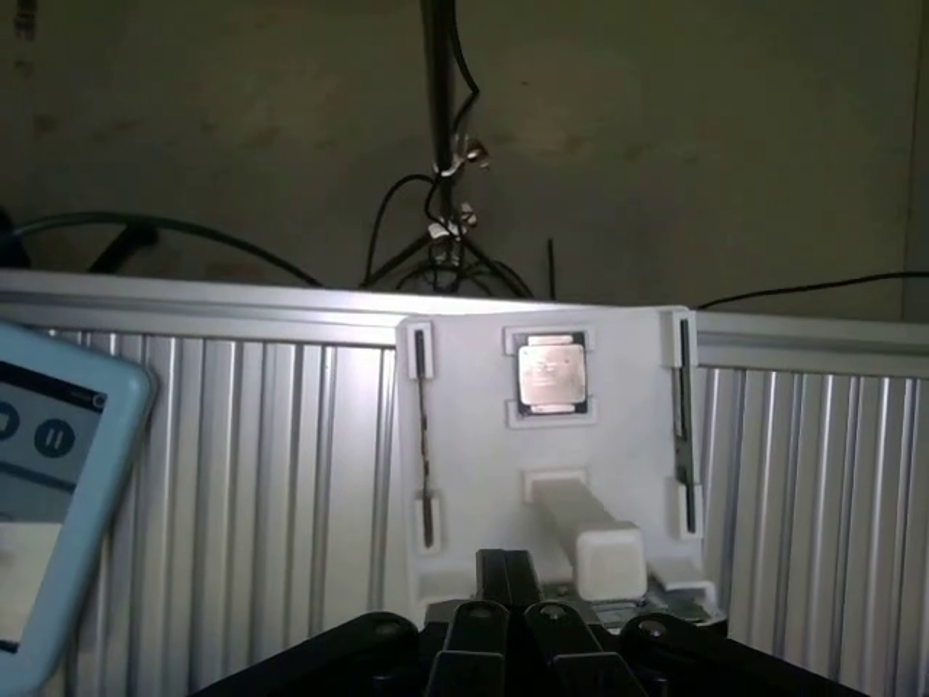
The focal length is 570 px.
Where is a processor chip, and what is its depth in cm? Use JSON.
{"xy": [549, 359], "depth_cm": 35.9}
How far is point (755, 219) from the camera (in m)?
1.24
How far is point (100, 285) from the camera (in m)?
0.37
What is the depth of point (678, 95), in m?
1.24
